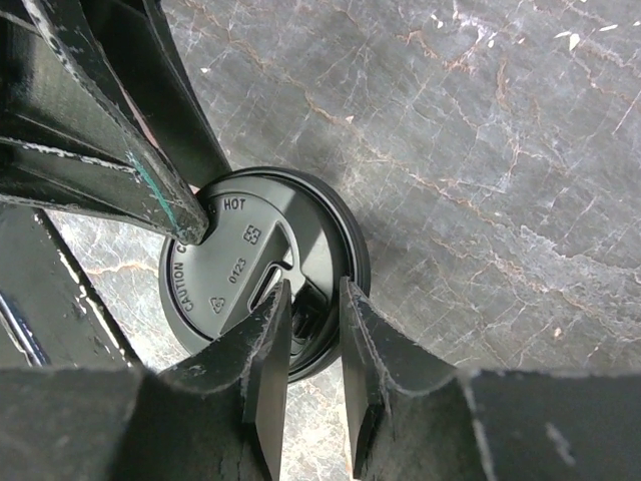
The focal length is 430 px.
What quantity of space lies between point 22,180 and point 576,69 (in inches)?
10.57

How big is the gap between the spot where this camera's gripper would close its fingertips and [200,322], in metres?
0.053

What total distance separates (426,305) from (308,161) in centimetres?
11.2

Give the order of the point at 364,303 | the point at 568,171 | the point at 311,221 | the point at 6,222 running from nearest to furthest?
1. the point at 364,303
2. the point at 311,221
3. the point at 568,171
4. the point at 6,222

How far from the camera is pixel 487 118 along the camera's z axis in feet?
0.804

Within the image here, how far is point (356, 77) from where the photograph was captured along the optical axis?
0.264 meters

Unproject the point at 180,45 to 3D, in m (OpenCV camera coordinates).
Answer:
(-0.095, -0.133, 0.294)

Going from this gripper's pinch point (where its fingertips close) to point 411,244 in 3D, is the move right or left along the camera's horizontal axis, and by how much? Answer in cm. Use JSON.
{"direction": "right", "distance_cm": 5.5}

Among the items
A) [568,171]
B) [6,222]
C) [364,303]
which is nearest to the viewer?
[364,303]

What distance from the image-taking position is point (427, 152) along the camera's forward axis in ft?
0.830

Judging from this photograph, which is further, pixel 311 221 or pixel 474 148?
pixel 474 148

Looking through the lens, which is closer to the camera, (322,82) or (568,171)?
(568,171)

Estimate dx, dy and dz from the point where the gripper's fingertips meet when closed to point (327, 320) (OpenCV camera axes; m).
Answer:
(0.004, 0.011, 0.007)

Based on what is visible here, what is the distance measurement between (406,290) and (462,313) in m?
0.034

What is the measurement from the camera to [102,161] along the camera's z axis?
0.149 meters

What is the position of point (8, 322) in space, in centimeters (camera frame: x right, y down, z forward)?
(-23.5, 6.1, 32.2)

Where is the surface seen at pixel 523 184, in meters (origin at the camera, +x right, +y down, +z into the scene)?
(0.113, -0.031, 0.240)

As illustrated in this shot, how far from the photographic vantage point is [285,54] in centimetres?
27.6

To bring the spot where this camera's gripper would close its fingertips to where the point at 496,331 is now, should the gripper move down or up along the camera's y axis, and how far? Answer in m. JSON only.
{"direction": "down", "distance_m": 0.034}

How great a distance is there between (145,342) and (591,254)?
0.923ft

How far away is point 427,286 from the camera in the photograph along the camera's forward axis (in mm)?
252

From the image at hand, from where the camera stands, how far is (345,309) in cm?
12.1

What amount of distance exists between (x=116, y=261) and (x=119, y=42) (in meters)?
0.179

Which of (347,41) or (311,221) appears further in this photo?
(347,41)

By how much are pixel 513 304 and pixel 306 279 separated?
140 mm

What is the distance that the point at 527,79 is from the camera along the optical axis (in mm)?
240

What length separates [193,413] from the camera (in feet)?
0.147
